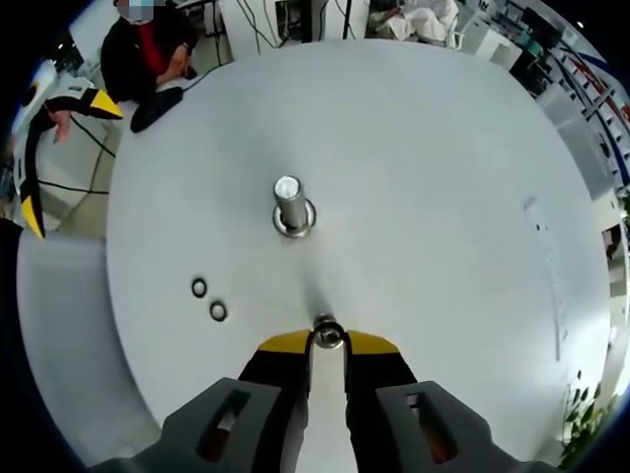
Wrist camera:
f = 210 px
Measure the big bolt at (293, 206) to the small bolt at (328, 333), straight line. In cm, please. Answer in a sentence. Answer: Going straight from the big bolt at (293, 206) to the small bolt at (328, 333) covers 8.4cm.
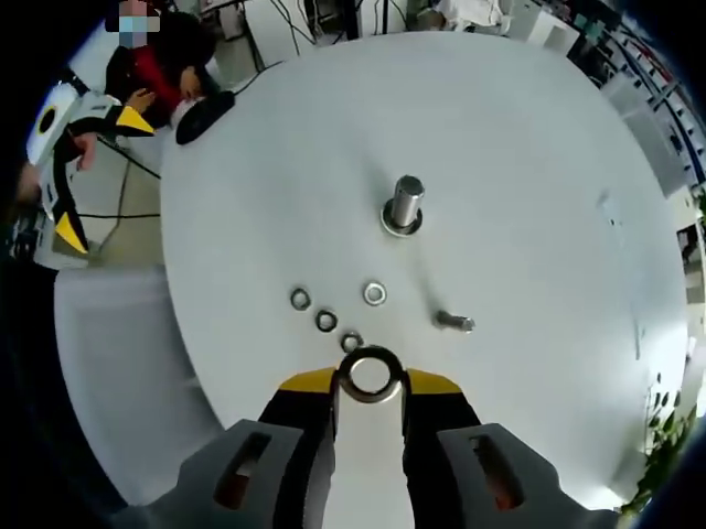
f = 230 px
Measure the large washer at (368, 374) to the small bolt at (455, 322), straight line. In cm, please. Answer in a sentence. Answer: Going straight from the large washer at (368, 374) to the small bolt at (455, 322) covers 8.8cm.
